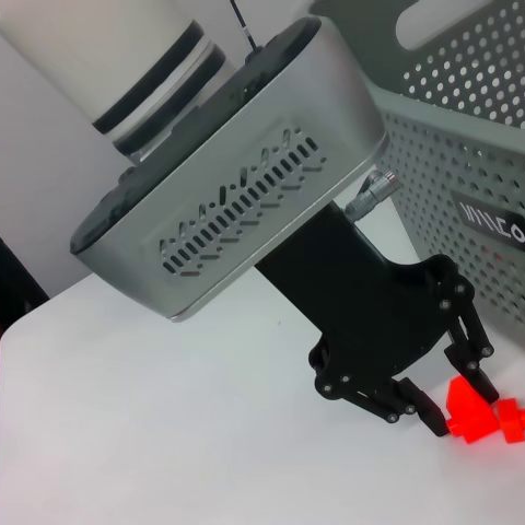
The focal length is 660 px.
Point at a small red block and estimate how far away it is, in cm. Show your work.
Pixel: (515, 420)
Edge pixels: (511, 398), (518, 441)
Span in the image = √((518 − 511)² + (441 − 398)²) = 44 px
Physical span ≈ 2.1 cm
Depth = focal length × physical span / span in the image = 660 × 2.1 / 44 = 31.5 cm
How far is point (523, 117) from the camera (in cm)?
48.8
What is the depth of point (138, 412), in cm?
49.7
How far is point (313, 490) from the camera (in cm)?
36.6
